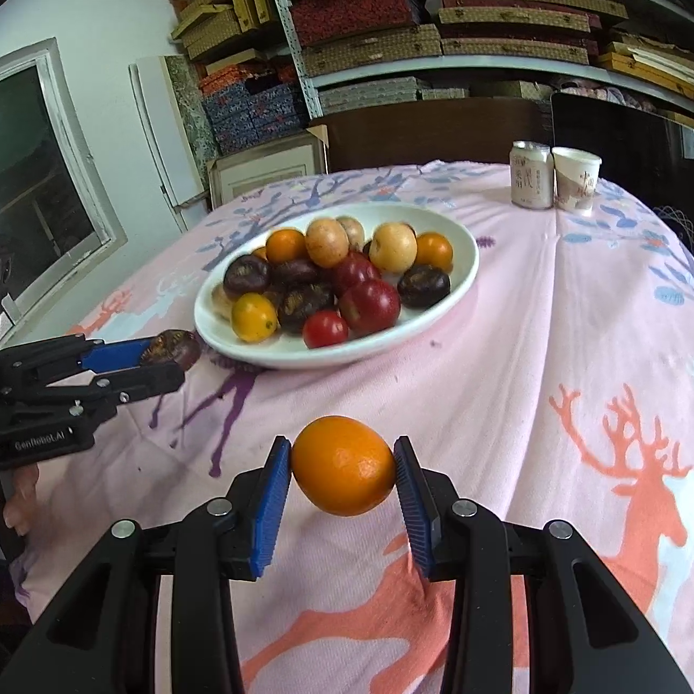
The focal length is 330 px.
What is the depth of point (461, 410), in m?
0.181
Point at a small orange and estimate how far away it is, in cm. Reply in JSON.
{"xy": [342, 465], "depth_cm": 10.7}
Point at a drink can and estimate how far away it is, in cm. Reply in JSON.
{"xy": [530, 157], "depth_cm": 31.9}
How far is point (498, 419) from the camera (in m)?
0.167
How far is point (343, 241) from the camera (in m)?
0.249
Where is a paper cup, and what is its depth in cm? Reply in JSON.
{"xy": [578, 167], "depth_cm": 28.4}
